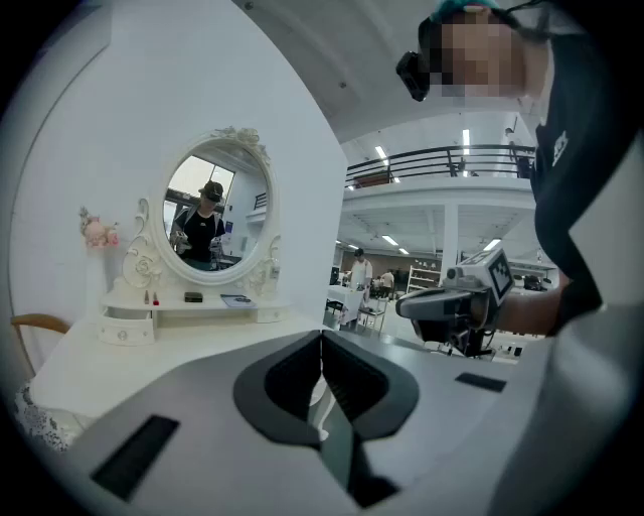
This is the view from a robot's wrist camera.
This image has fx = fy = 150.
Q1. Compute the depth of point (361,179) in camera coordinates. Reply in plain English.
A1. From the lens, point (361,179) is about 10.9 feet away.

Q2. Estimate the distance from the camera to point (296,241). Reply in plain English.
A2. The image puts point (296,241) at a depth of 3.0 feet.

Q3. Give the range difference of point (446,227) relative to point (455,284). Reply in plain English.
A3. Subtracting the depth of point (455,284) from that of point (446,227) gives 5.9 feet.

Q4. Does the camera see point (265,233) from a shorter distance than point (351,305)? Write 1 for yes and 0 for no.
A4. 1

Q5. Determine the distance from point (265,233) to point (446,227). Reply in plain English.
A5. Point (265,233) and point (446,227) sit about 8.6 feet from each other.

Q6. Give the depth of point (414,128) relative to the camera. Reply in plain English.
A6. Along the camera's viewing axis, point (414,128) is 10.0 feet out.

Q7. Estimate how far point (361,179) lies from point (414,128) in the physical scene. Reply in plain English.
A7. Taking depth into account, point (414,128) and point (361,179) are 7.8 feet apart.

